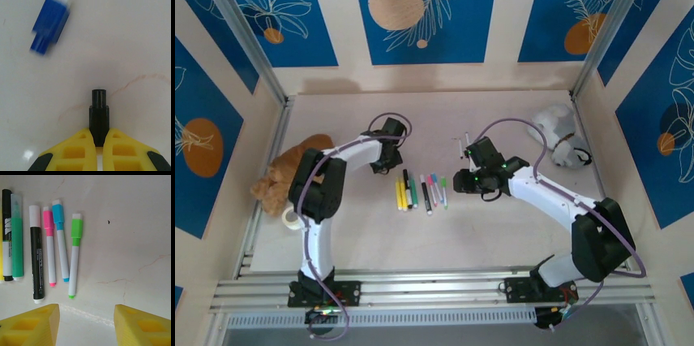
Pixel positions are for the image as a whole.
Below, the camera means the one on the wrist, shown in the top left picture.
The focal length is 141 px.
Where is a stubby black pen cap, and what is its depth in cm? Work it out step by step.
Pixel: (99, 113)
Endpoints: (99, 89), (99, 146)
Size in the image = 146 - 89 = 57 px
True size ~ 3.3 cm
Distance from the camera = focal length * true size / size in the image = 141 * 3.3 / 57 = 8.2 cm
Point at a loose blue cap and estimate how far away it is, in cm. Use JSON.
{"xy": [50, 27], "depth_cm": 8.1}
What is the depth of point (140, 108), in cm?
9.6
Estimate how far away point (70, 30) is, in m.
0.092
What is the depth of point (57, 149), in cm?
6.6
